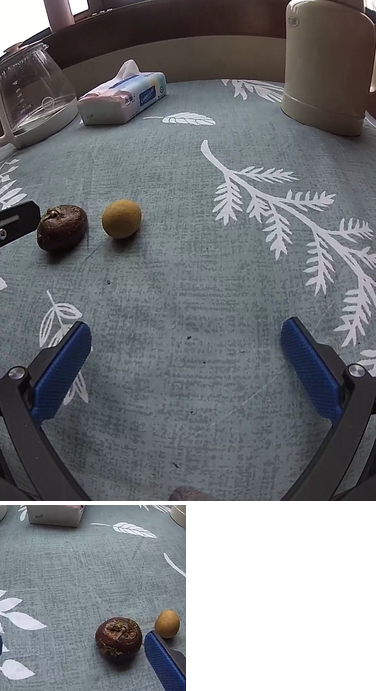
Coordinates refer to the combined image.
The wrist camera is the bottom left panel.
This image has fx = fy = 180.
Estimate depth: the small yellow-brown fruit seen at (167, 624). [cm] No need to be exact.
The camera is 16 cm from the small yellow-brown fruit seen at (167, 624).
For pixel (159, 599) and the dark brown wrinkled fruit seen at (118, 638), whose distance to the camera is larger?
Pixel (159, 599) lies farther out.
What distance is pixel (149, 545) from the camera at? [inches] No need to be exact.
Depth: 10 in.
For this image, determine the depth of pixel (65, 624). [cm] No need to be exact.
17 cm.
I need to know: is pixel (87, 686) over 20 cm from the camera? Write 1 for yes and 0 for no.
0
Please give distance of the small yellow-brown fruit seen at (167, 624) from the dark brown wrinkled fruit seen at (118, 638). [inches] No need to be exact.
About 2 in apart.
